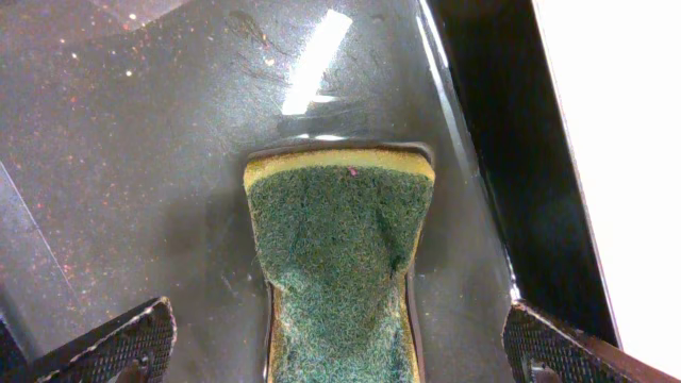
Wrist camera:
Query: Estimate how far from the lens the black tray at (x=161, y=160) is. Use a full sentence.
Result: Relative to the camera, the black tray at (x=161, y=160) sits at a depth of 4.5 inches.
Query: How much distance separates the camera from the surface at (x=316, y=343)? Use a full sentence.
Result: The depth of the surface at (x=316, y=343) is 4.0 inches.
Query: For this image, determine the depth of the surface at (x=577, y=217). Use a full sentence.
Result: The surface at (x=577, y=217) has a depth from the camera of 3.5 inches.
